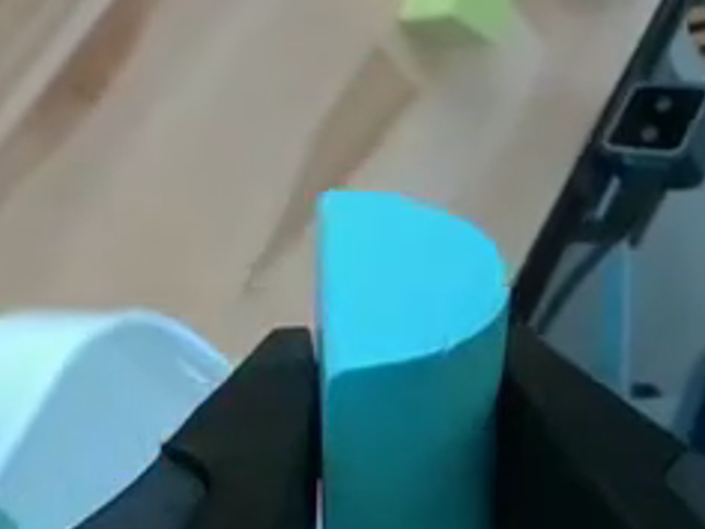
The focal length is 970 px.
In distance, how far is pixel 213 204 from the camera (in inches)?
13.81

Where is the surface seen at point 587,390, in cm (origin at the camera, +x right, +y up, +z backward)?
(2.1, -1.1, -9.1)

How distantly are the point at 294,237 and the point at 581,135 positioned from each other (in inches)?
7.16

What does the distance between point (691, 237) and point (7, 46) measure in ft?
6.73

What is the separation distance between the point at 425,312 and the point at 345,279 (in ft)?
0.03

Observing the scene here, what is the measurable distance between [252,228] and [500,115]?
14.4 centimetres

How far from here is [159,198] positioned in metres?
0.34

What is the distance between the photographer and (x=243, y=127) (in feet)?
1.17

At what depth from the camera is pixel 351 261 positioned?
10.4cm

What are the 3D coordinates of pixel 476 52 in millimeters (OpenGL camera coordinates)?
(55, 95, -431)

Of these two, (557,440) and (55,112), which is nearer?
(557,440)

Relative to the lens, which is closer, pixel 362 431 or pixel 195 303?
pixel 362 431

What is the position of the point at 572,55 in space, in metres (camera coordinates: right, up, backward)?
(0.107, 0.103, -0.475)

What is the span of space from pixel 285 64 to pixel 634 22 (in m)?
0.23

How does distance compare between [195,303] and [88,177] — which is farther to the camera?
[195,303]

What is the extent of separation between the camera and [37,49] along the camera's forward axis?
303 millimetres

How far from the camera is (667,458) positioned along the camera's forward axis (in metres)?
0.08

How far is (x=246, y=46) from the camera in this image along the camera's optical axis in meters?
0.35

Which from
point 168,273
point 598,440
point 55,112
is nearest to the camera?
point 598,440

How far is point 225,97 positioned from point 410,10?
0.10m

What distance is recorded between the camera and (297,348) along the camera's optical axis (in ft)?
0.33

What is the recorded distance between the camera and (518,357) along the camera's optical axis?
0.10 metres

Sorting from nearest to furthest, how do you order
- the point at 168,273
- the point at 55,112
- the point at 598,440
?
the point at 598,440
the point at 55,112
the point at 168,273
